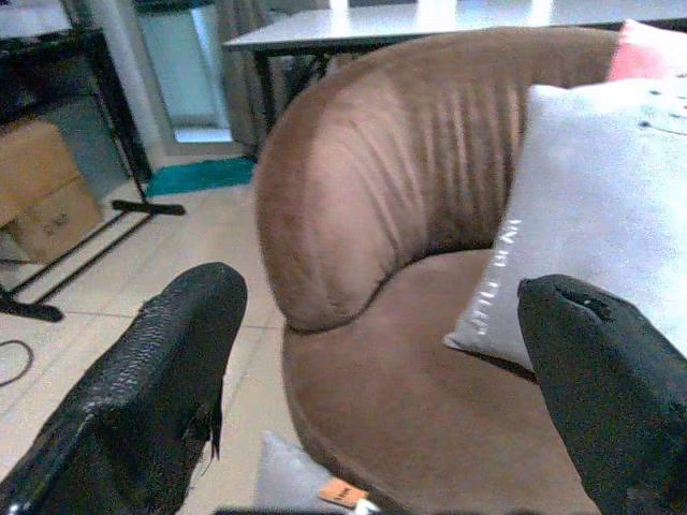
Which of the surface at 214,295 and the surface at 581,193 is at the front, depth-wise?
the surface at 214,295

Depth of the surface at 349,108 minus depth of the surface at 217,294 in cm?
approx. 61.0 cm

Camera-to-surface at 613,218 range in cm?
approx. 48.0 cm

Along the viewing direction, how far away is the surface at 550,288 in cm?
approx. 9.1 cm

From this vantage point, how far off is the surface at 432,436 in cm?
approx. 52.2 cm

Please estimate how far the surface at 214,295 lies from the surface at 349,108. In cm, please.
approx. 65.8 cm

